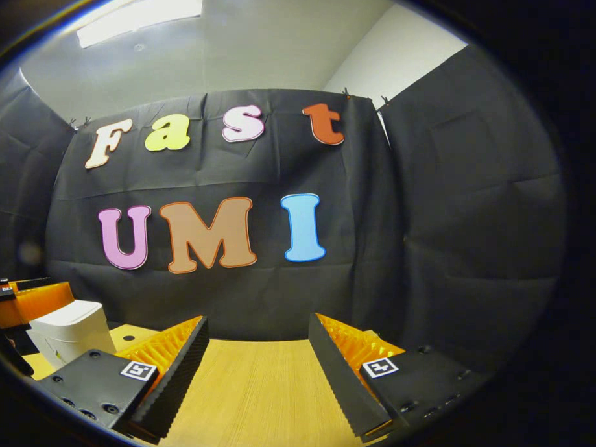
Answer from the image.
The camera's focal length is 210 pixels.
the desktop at pixel column 258, row 396 depth value ... 36 cm
the point at column 233, row 330 depth value ... 73 cm
the point at column 261, row 99 depth value ... 100 cm
the point at column 215, row 217 depth value ... 78 cm
the point at column 290, row 293 depth value ... 79 cm
the point at column 343, row 281 depth value ... 82 cm
viewer distance to the point at column 146, row 195 ... 74 cm
